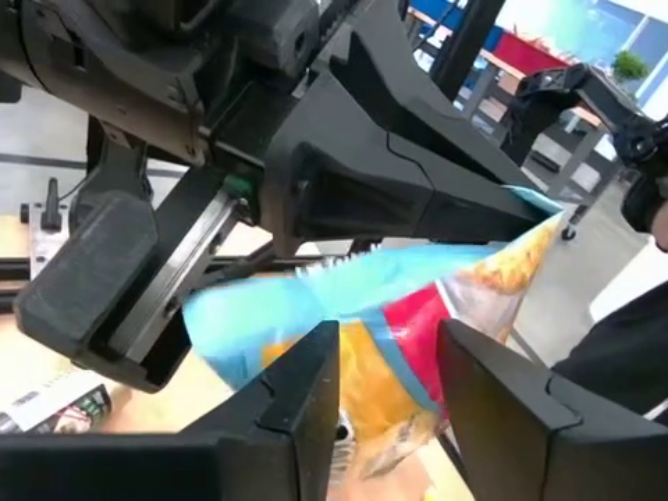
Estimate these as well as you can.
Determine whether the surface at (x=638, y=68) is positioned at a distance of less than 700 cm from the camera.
yes
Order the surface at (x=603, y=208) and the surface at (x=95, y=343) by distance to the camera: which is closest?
surface at (x=95, y=343)
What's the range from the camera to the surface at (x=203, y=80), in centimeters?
11.4
